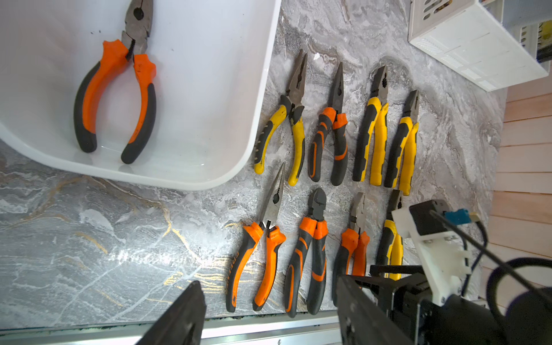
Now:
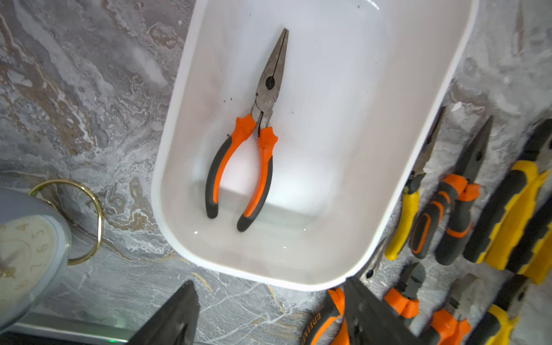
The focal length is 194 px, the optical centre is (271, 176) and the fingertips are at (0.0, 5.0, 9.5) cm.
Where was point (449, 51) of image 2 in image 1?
out of view
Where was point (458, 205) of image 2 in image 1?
[335, 134]
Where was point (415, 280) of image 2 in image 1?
[319, 203]
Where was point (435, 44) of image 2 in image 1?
out of view
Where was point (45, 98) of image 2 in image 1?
out of view
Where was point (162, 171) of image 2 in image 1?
out of view
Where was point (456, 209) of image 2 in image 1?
[336, 139]
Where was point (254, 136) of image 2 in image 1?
[130, 65]
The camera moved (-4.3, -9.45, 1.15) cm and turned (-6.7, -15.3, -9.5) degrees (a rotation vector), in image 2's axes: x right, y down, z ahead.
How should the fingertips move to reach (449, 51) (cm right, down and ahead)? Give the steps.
Same point in image 1: out of view, so can't triangulate
Estimated depth ≈ 12.9 cm
Right of the camera ≈ 11.9 cm
Down from the camera ≈ -7.8 cm
Offset = (right, down, depth) − fingertips = (11.9, -7.8, 12.9) − (0.0, 5.0, 9.5) = (11.9, -12.8, 3.4) cm
Would closing now pinch that exact spot? no
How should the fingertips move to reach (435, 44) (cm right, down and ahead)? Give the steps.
Same point in image 1: out of view, so can't triangulate
Estimated depth ≈ 13.8 cm
Right of the camera ≈ 11.7 cm
Down from the camera ≈ -8.9 cm
Offset = (right, down, depth) − fingertips = (11.7, -8.9, 13.8) − (0.0, 5.0, 9.5) = (11.7, -13.9, 4.3) cm
Would closing now pinch that exact spot? no
